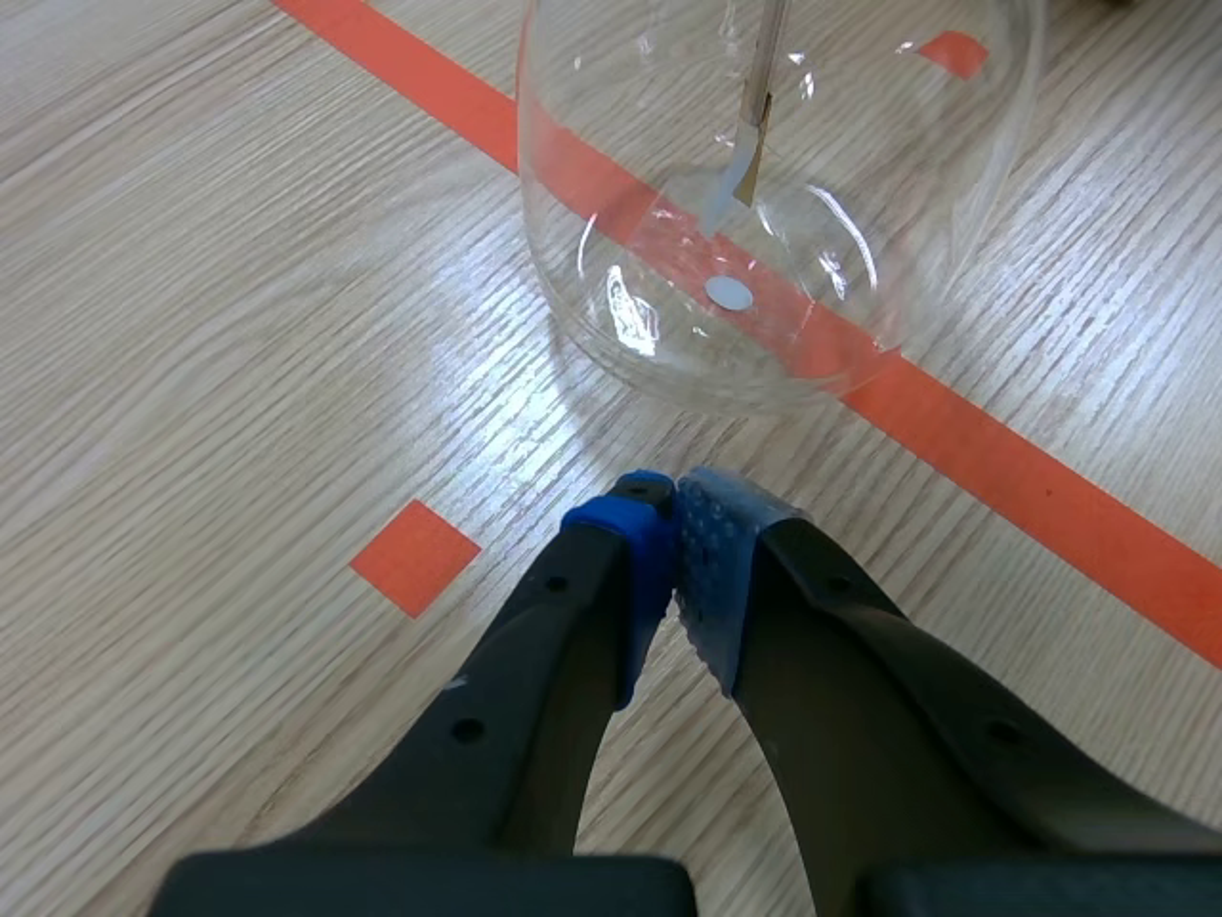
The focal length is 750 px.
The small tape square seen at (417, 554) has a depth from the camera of 15.8 cm.
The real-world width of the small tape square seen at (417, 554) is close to 2.0 cm.
